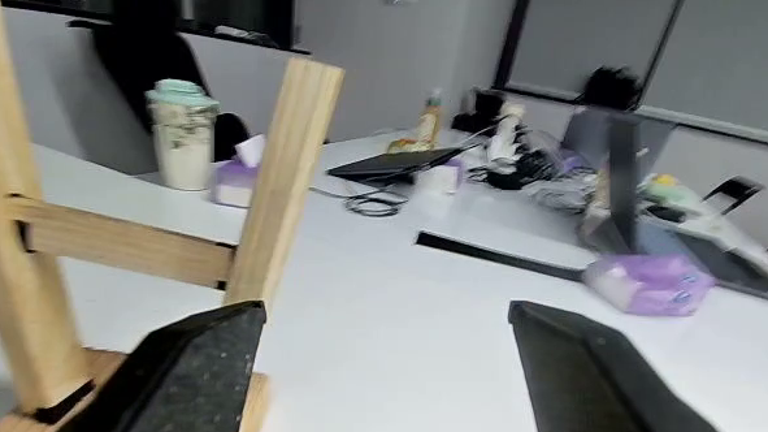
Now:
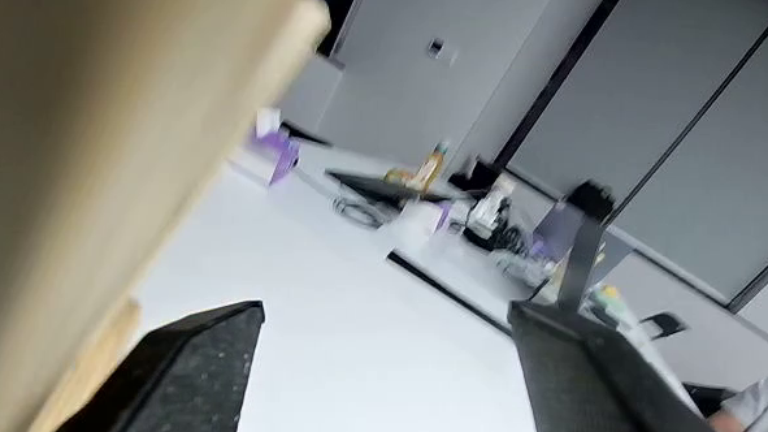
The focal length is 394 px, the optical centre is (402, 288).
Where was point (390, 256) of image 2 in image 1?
[419, 241]
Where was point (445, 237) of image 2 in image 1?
[468, 190]
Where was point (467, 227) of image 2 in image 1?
[487, 170]
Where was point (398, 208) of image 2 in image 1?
[411, 182]
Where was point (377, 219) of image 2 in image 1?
[393, 203]
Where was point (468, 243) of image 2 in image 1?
[494, 189]
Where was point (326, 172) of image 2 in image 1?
[328, 174]
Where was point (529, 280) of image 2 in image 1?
[571, 204]
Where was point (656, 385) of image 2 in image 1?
on the gripper
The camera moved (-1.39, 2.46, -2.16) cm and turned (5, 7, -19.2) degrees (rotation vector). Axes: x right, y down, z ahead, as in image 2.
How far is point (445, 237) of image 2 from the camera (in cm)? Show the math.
Same point in image 1: (468, 190)
Lens distortion: small
Corrected for the turn = (468, 190) rotated by (-5, -7, 19.2) degrees = (441, 245)
Shift in y = 245 - 237 = 8 px, too small to triangulate
Depth: about 89.1 cm
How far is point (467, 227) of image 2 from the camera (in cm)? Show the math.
Same point in image 1: (487, 170)
Lens distortion: small
Corrected for the turn = (487, 170) rotated by (-5, -7, 19.2) degrees = (464, 233)
Shift in y = 233 - 227 = 6 px, too small to triangulate
Depth: about 101.8 cm
